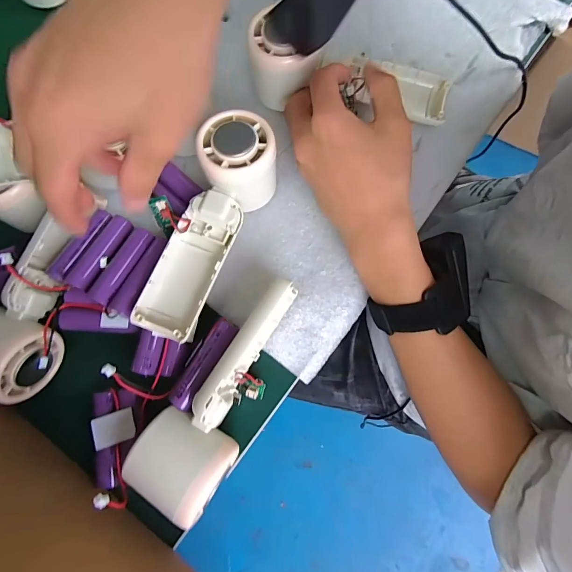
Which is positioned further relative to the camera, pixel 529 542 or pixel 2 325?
pixel 2 325

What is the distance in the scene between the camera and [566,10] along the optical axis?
1.043 feet

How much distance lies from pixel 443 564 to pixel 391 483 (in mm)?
209

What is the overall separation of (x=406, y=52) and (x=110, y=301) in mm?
332

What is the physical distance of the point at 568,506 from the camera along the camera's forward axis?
0.201 meters

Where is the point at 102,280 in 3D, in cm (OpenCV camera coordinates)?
(-13.6, -0.4, 25.7)

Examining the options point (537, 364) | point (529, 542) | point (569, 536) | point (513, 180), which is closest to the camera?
point (569, 536)

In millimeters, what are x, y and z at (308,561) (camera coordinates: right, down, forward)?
(58, 700, 893)

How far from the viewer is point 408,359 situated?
0.273 m

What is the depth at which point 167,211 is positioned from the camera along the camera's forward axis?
0.845ft

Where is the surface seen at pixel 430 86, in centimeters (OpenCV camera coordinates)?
(12.1, -16.7, 29.5)

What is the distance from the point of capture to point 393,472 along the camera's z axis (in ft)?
3.034

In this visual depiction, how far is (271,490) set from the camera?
93.1 centimetres

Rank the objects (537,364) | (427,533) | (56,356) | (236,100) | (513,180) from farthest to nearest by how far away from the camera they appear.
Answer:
(427,533) → (513,180) → (236,100) → (56,356) → (537,364)

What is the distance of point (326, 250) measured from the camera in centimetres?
28.0

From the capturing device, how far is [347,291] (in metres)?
0.273

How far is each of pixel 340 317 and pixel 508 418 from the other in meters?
0.133

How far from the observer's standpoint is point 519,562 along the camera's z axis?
21.8 cm

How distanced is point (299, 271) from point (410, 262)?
3.31 inches

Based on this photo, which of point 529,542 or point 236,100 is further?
point 236,100

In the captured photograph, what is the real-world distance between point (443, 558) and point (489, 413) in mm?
883

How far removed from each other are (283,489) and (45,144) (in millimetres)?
987

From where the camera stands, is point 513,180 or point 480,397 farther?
point 513,180
